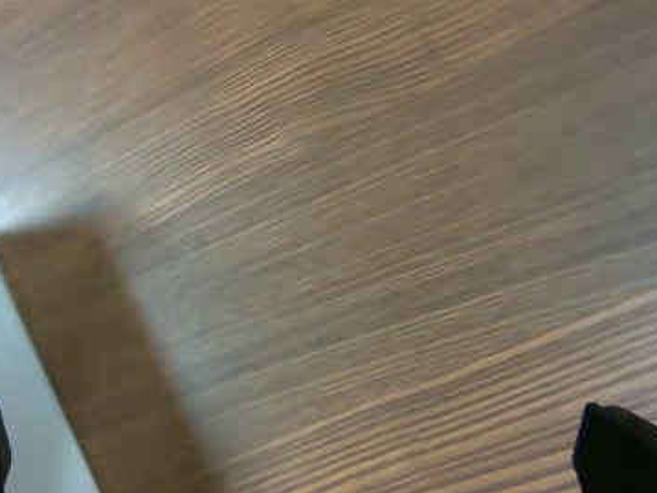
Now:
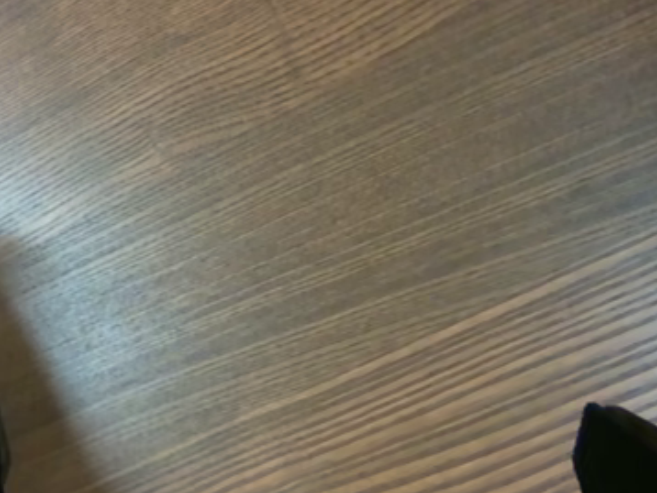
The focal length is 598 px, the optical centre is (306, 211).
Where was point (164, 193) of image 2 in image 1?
[291, 174]
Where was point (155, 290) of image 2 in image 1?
[277, 273]
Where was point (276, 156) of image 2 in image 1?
[409, 139]
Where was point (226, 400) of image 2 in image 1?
[348, 387]
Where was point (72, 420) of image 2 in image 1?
[185, 405]
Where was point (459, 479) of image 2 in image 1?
hidden
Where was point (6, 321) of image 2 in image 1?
[122, 301]
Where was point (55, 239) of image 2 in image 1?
[175, 219]
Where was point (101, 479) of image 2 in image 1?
[215, 465]
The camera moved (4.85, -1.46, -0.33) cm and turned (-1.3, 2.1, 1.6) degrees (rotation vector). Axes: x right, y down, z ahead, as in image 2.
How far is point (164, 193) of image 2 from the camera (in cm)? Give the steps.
Same point in image 1: (291, 174)
Lens distortion: small
Without the rotation = (291, 174) rotated by (1.3, -2.1, -1.6) degrees = (268, 161)
Disparity in x = 268 - 164 = 104 px
Pixels from centre = 268 - 306 = -38 px
Depth = (focal length * move right - pixels from centre * move ahead) / disparity = (598 * 4.85 - (-38) * (-0.33)) / 104 = (2900.3 - 12.54) / 104 = 2887.76 / 104 = 27.8 cm
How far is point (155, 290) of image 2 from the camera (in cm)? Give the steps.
Same point in image 1: (277, 273)
Lens distortion: small
Without the rotation = (277, 273) rotated by (1.3, -2.1, -1.6) degrees = (257, 261)
Disparity in x = 257 - 155 = 102 px
Pixels from centre = 257 - 306 = -49 px
Depth = (focal length * move right - pixels from centre * move ahead) / disparity = (598 * 4.85 - (-49) * (-0.33)) / 102 = (2900.3 - 16.17) / 102 = 2884.13 / 102 = 28.3 cm
